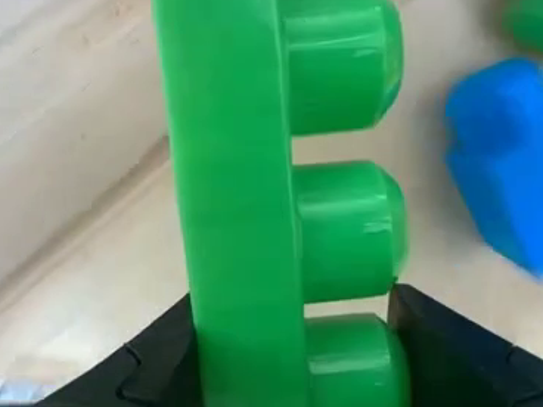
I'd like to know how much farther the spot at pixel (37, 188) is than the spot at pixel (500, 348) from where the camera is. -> ~8.8 cm
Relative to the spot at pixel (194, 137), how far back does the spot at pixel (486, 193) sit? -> ~6.6 cm
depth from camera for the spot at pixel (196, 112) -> ~7.2 cm
